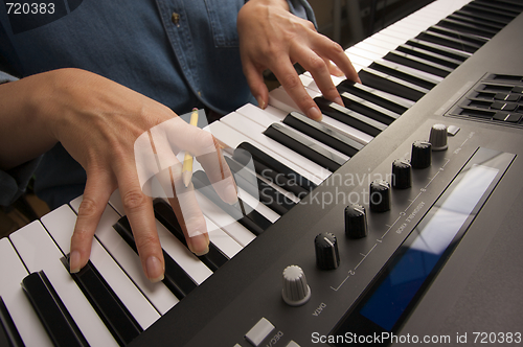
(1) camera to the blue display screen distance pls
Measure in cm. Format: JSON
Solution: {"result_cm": 35.4}
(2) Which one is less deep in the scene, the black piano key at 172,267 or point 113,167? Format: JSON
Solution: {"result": "black piano key at 172,267"}
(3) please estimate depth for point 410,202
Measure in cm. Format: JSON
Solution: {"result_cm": 39.1}
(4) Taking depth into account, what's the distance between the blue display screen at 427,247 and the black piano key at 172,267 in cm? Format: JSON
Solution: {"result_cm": 19.8}
